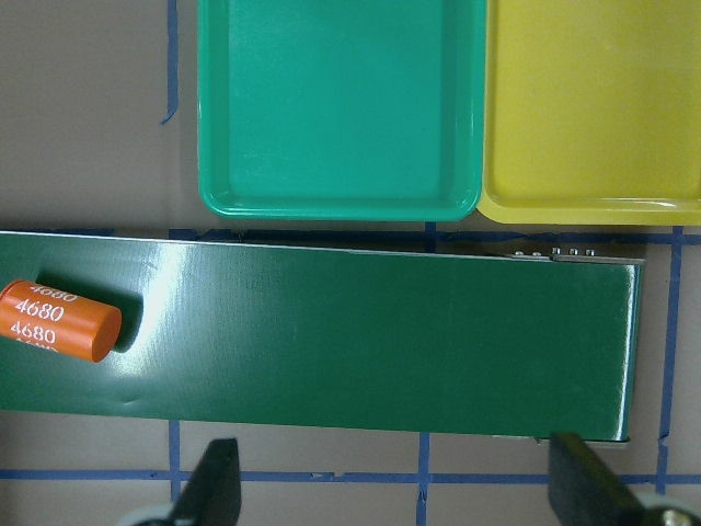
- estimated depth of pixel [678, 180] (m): 0.477
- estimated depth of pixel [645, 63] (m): 0.468
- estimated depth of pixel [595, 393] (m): 0.423
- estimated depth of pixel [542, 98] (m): 0.470
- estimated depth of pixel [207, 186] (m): 0.455
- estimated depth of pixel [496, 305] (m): 0.417
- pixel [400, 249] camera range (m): 0.484
